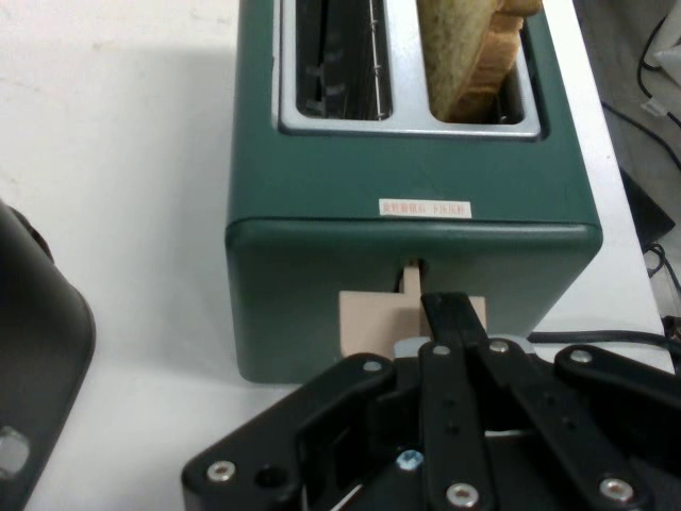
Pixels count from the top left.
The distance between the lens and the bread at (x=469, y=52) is 24.1 cm.
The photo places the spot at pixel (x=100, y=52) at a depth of 44.0 cm.
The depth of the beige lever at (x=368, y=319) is 21.1 cm.
